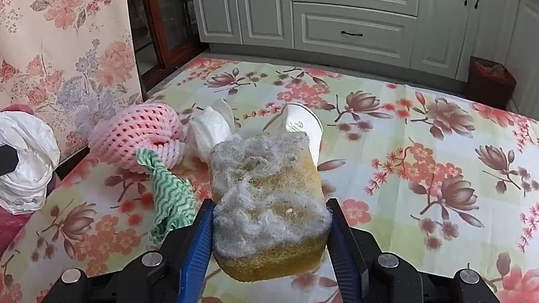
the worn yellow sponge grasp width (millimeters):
44
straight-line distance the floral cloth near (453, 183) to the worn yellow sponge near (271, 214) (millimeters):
233
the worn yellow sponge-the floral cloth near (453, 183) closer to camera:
worn yellow sponge
